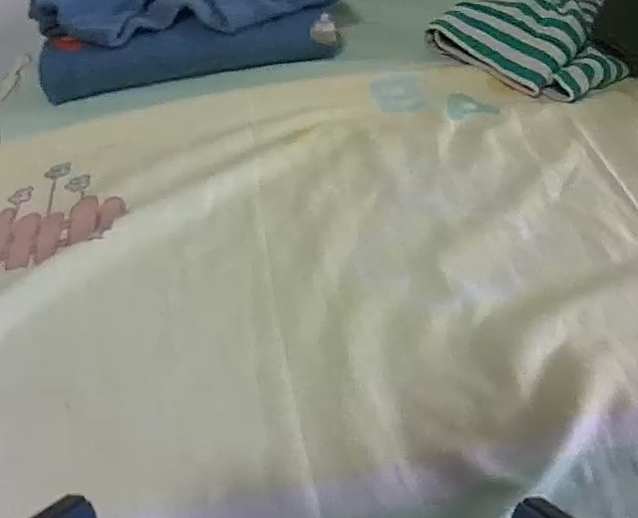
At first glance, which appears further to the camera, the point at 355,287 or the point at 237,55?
the point at 237,55

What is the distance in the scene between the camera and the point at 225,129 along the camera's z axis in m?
0.42

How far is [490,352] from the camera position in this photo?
0.28m

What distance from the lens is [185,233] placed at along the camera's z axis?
0.35 metres

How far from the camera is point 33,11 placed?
1.482 feet

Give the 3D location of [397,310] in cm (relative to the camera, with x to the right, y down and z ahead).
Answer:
(3.7, 2.5, 30.5)

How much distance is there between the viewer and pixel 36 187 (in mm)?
398

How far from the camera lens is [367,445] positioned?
0.26 m

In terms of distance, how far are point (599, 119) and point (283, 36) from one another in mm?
237

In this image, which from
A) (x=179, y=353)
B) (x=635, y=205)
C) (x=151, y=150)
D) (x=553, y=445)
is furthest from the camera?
(x=151, y=150)

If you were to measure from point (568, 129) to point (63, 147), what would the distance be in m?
0.35

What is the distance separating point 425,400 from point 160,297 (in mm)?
142

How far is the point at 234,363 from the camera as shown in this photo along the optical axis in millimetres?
288

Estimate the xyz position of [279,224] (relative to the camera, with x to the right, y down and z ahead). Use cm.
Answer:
(-2.2, -1.9, 35.3)

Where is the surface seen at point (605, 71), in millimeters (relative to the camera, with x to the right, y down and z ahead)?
(214, -148, 437)

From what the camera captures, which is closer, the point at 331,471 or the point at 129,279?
the point at 331,471

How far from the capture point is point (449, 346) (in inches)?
11.32

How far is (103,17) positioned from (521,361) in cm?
39.7

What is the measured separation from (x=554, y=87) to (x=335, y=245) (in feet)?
0.75

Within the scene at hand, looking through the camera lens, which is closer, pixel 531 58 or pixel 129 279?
pixel 129 279

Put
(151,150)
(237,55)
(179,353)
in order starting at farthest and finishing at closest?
1. (237,55)
2. (151,150)
3. (179,353)

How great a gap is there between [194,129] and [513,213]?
21.4 cm

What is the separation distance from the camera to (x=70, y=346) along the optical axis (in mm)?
299
